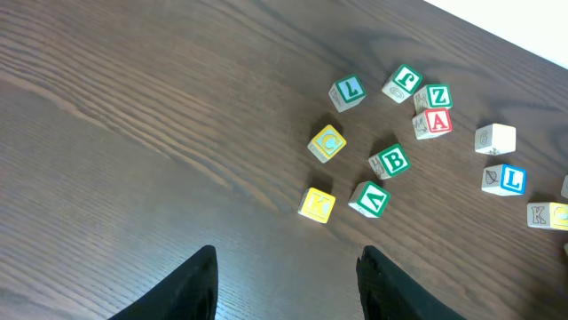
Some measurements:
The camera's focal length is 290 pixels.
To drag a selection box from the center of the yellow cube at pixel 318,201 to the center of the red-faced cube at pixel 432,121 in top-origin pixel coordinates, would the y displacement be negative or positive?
negative
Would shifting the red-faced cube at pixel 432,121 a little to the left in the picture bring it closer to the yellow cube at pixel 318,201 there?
yes
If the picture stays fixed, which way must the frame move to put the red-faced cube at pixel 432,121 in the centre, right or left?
right
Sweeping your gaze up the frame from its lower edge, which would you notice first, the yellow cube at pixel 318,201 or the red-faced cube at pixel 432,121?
the yellow cube
